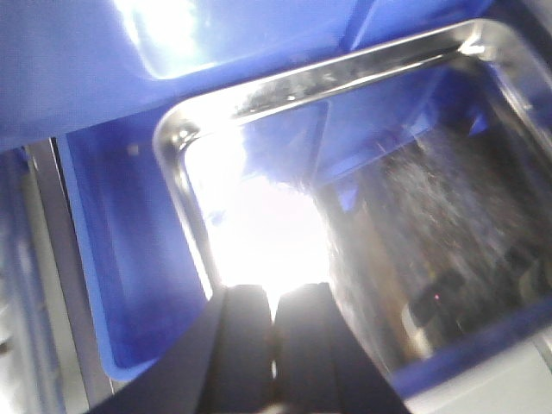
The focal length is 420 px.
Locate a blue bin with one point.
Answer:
(113, 260)

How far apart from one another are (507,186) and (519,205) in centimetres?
1.6

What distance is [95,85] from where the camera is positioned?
0.819 feet

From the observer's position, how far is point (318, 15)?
0.270 m

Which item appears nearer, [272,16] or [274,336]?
[274,336]

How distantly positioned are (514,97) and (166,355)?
33.0 cm

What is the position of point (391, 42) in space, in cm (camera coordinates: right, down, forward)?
(9.1, -10.6, 31.2)

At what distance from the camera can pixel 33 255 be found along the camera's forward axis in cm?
41.7

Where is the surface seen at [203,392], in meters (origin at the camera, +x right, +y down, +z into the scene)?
(-0.011, 0.035, 0.074)

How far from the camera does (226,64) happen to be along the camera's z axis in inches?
10.93

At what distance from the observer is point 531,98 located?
316 mm

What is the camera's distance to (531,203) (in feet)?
0.952

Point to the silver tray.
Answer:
[362, 60]

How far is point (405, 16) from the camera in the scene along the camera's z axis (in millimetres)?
304

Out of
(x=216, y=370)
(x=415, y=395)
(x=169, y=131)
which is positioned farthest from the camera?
(x=169, y=131)

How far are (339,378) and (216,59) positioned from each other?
0.754 feet

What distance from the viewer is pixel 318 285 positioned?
4.33 inches

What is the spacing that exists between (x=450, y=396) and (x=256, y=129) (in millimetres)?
204

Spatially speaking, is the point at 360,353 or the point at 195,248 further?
the point at 195,248
